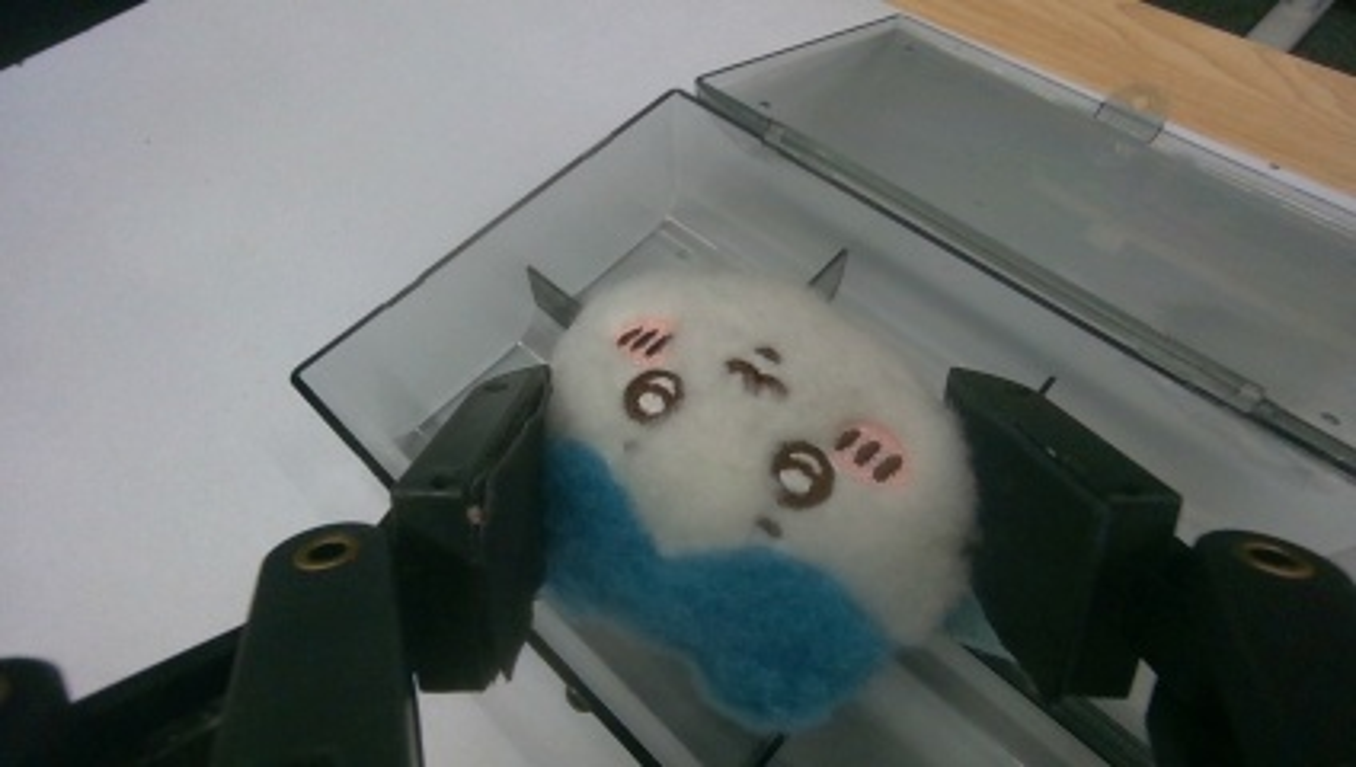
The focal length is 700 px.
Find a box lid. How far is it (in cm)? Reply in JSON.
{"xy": [1165, 244], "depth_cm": 21.0}
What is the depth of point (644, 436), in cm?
7.5
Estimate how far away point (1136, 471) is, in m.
0.069
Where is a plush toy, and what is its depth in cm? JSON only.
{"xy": [759, 493], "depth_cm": 7.1}
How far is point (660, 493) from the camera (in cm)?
7.3
